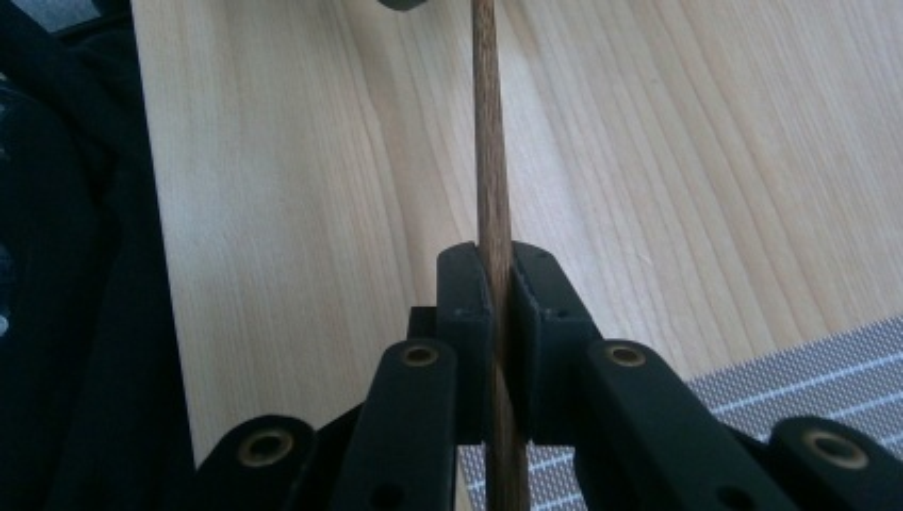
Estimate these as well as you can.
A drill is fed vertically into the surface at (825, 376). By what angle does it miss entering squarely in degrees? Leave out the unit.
0
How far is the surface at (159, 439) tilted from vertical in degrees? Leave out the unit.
54
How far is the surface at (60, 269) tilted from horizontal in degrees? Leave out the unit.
10
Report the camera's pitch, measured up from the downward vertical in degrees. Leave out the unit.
13
